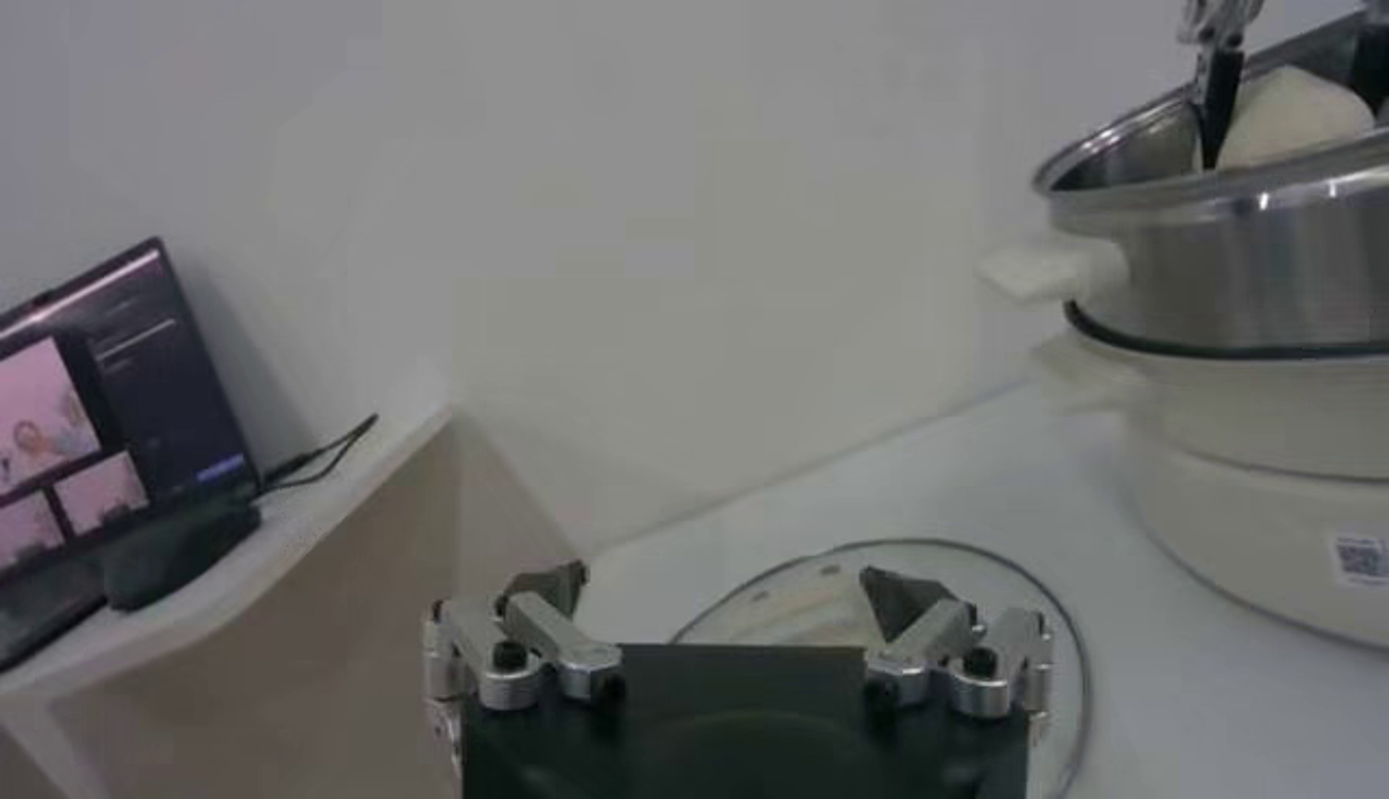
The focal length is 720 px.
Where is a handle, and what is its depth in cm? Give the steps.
Pixel: (1058, 268)
Endpoints: (979, 273), (1124, 261)
Size in pixels = √((1124 - 979)² + (273 - 261)²) = 145 px
True size ≈ 6.6 cm
Distance from the camera = focal length · true size / size in pixels = 720 · 6.6 / 145 = 32.8 cm
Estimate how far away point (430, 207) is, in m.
0.640
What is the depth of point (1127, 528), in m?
0.430
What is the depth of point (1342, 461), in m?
0.266
